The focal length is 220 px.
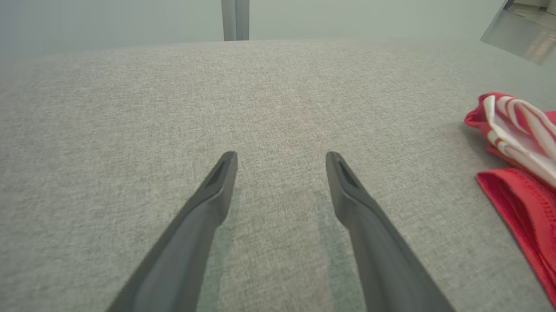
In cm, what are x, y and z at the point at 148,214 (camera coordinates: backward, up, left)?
(-10.5, -2.8, 6.2)

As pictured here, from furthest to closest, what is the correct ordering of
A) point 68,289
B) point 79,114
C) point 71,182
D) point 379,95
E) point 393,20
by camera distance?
point 393,20
point 379,95
point 79,114
point 71,182
point 68,289

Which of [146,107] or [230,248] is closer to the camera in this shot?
[230,248]

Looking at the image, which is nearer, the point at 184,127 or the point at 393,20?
the point at 184,127

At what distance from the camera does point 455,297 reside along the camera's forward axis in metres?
0.10

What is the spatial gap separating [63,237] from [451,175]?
214mm

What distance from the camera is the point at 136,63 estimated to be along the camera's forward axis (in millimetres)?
196

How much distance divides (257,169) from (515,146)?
0.17 meters

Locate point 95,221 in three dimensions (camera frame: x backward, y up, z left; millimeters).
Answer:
(-100, -31, 85)

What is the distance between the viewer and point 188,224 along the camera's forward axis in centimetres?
7.1

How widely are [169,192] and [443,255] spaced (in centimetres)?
14.0

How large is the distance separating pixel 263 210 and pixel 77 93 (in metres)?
0.17

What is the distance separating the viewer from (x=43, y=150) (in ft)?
0.40

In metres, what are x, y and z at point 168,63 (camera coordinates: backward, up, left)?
(-0.200, 0.087, 0.102)

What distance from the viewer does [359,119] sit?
168 mm

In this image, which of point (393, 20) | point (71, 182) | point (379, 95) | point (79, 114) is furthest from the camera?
point (393, 20)

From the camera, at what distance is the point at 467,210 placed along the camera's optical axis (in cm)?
12.6

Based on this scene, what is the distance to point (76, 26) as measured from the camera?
405mm

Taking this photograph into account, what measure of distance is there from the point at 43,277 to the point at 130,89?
134 millimetres

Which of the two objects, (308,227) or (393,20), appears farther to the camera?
(393,20)

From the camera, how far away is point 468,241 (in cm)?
11.4

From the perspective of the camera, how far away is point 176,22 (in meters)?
0.47

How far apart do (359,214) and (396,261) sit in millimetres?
18
